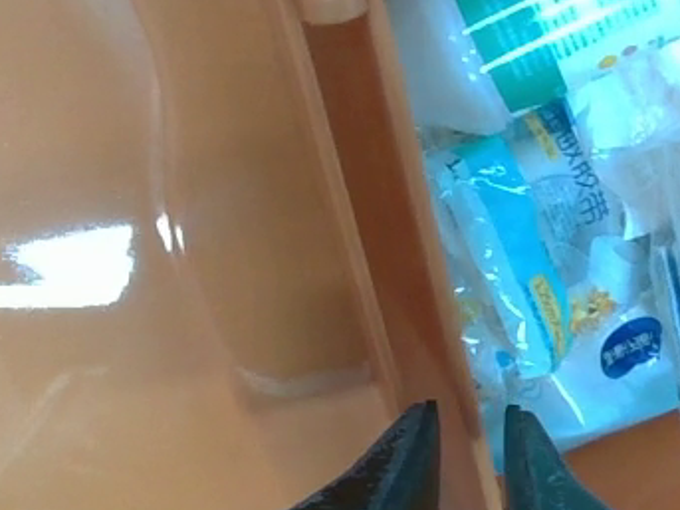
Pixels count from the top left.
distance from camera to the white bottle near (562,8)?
18.9 cm
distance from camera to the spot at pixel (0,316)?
15.7 cm
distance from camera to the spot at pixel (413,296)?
13.8 cm
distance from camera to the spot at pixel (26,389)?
16.2 cm
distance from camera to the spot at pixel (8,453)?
16.7 cm
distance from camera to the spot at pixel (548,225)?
22.6 cm
